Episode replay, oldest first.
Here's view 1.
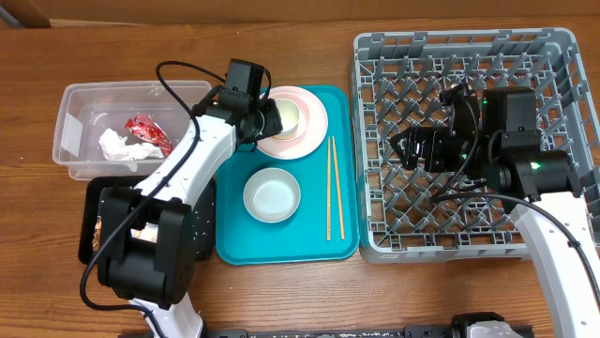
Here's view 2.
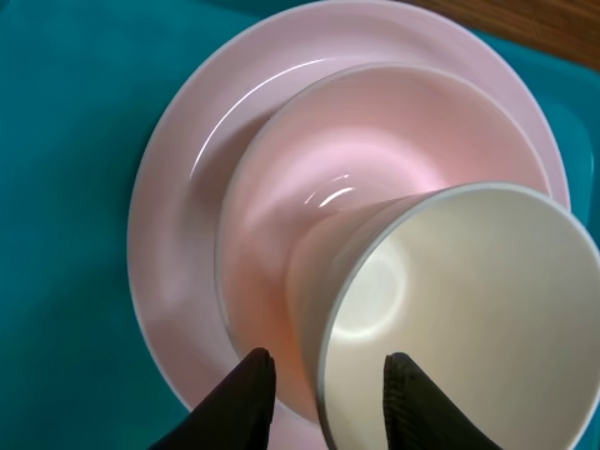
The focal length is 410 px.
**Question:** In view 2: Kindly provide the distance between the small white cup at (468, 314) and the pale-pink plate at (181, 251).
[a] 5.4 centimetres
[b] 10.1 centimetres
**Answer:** [b] 10.1 centimetres

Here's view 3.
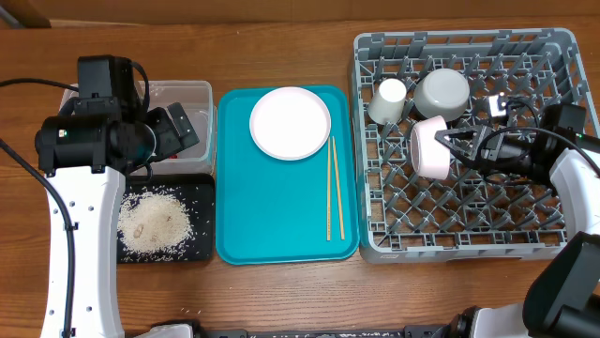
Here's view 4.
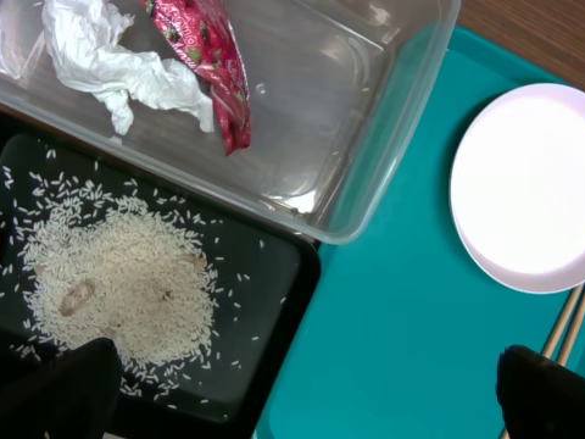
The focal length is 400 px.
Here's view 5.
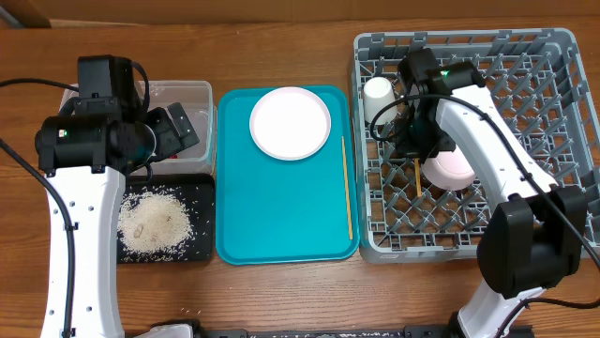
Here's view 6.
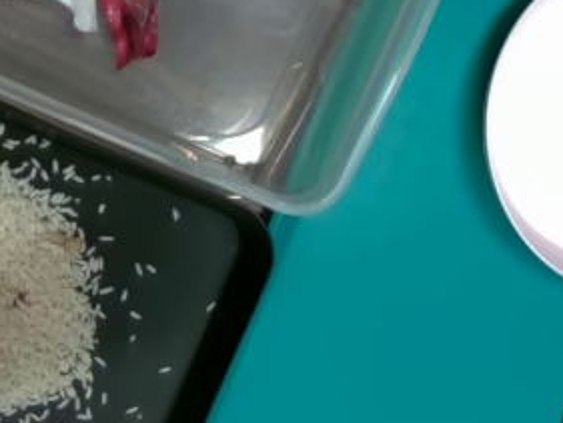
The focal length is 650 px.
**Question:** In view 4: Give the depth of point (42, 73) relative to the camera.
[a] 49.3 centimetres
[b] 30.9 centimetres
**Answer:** [b] 30.9 centimetres

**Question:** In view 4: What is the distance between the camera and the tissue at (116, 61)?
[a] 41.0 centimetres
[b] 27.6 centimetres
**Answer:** [b] 27.6 centimetres

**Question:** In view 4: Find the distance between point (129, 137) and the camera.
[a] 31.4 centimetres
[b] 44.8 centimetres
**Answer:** [a] 31.4 centimetres

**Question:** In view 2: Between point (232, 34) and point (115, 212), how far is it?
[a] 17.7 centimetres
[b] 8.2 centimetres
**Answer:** [b] 8.2 centimetres

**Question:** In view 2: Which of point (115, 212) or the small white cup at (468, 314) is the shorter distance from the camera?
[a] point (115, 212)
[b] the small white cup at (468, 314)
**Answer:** [b] the small white cup at (468, 314)

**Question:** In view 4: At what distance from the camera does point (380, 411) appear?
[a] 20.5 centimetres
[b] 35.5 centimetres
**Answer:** [b] 35.5 centimetres

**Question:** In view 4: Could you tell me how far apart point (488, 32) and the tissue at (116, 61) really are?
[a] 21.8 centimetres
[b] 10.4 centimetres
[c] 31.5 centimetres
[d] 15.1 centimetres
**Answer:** [c] 31.5 centimetres

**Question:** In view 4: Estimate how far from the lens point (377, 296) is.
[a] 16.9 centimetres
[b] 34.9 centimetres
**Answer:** [b] 34.9 centimetres

